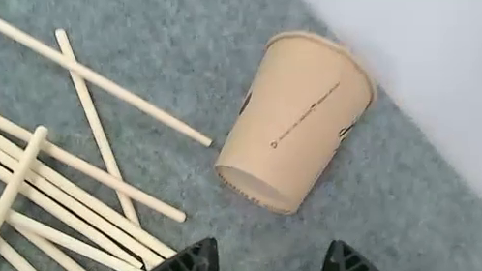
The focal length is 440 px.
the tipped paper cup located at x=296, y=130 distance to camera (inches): 9.2
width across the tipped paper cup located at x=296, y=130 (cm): 6.1
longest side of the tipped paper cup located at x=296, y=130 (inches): 4.1
